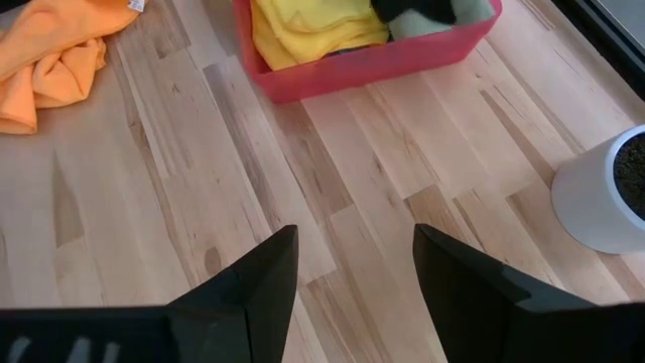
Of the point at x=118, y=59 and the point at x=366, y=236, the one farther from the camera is the point at x=118, y=59.
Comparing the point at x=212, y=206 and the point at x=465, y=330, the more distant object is the point at x=212, y=206.
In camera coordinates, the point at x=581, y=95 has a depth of 34.3 centimetres.
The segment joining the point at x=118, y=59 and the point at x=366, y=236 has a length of 37.1 centimetres.
